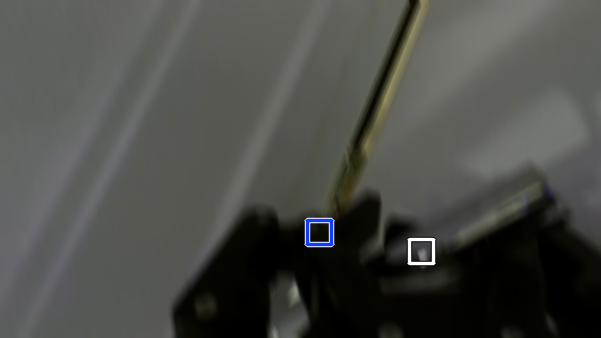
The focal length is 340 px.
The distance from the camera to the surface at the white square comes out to 122mm.
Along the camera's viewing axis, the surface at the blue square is 121mm out.
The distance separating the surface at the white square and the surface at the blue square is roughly 37mm.
